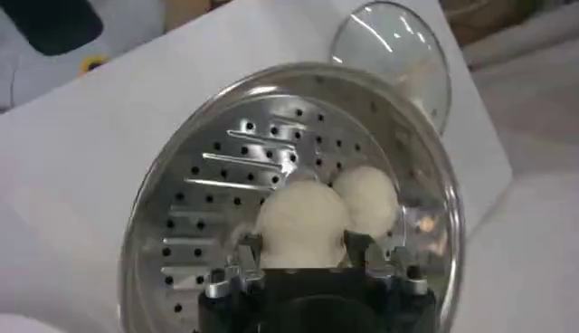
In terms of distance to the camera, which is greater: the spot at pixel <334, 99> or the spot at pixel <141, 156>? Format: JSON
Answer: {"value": "spot at pixel <141, 156>"}
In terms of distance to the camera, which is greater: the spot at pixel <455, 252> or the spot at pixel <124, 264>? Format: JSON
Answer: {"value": "spot at pixel <455, 252>"}
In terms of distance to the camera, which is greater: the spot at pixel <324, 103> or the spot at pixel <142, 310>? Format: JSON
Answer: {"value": "spot at pixel <324, 103>"}
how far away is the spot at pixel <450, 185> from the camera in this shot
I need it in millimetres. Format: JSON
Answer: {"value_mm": 278}
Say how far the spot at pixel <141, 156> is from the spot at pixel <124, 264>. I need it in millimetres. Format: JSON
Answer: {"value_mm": 234}
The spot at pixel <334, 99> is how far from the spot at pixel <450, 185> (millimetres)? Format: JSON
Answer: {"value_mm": 139}
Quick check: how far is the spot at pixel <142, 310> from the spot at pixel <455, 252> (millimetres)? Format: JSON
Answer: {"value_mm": 280}
